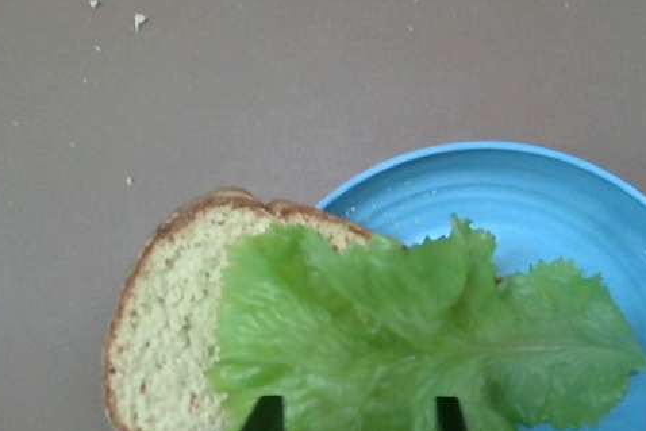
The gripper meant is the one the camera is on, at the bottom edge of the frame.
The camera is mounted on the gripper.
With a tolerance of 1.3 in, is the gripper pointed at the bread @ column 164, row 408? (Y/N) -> N
